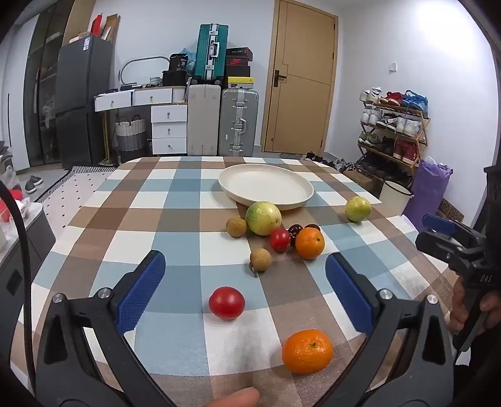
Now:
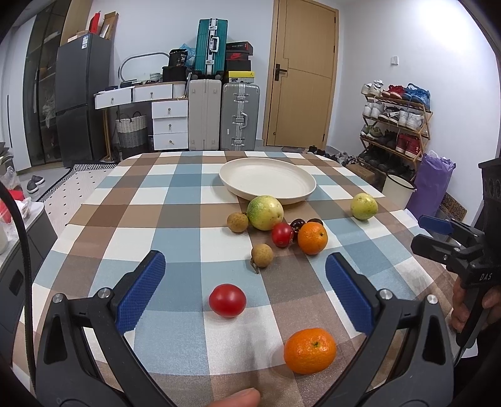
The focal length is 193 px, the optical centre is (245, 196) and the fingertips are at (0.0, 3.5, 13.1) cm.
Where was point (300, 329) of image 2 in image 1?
[298, 331]
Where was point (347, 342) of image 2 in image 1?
[343, 344]
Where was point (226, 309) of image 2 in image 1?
[225, 311]
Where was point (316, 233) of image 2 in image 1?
[313, 238]
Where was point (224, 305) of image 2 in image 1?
[224, 307]
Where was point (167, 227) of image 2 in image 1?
[167, 230]
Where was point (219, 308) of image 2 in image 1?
[218, 310]
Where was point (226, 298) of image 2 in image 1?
[225, 301]
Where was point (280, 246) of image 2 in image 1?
[278, 250]
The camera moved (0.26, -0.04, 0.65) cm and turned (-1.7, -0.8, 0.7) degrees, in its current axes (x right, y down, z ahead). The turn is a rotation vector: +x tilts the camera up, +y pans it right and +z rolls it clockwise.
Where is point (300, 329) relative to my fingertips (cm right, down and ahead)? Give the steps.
Same point in image 1: (298, 331)
Lens distortion: too large to triangulate
Depth by eye: about 16.2 cm
Right of the camera: about 5.9 cm
Down from the camera: about 14.1 cm
From the fingertips = (right, down, depth) - fingertips = (5.9, 14.1, 16.2) - (0.0, 3.5, 13.1) = (5.9, 10.6, 3.1) cm
If I closed now, would that point be between the fingertips? no
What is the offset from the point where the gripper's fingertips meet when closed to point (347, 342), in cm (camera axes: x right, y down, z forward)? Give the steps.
Same point in image 1: (343, 344)
Lens distortion: too large to triangulate
Depth by eye: about 14.0 cm
Right of the camera: about 11.0 cm
Down from the camera: about 15.8 cm
From the fingertips = (right, down, depth) - fingertips = (11.0, 15.8, 14.0) - (0.0, 3.5, 13.1) = (11.0, 12.3, 0.9) cm
If I closed now, would that point be between the fingertips? no
